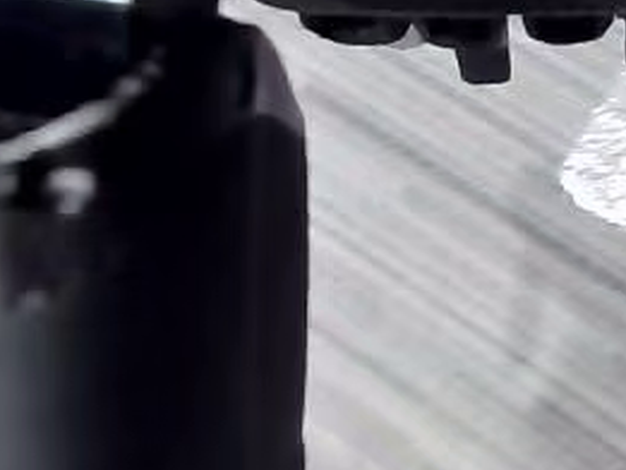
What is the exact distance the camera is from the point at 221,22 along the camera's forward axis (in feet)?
0.207

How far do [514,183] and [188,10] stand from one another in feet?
1.710

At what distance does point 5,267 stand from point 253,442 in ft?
0.104

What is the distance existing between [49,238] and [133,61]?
0.014 metres

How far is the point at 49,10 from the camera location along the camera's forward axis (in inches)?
2.13

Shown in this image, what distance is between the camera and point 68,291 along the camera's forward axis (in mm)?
54

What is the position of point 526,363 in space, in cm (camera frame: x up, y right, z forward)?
(-10.5, 16.8, 55.9)

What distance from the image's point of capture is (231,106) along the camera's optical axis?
0.202ft

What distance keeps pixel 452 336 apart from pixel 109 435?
54.2cm

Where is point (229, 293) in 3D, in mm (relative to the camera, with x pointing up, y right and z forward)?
(-5, -7, 65)

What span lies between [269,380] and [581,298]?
0.508 m

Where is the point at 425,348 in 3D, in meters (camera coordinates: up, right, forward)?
(-0.095, 0.092, 0.589)

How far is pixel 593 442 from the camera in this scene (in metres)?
0.539

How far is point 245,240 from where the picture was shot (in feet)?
0.215

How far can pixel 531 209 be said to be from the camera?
1.799 ft

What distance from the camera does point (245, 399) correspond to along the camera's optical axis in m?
0.072

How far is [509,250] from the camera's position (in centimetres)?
55.9
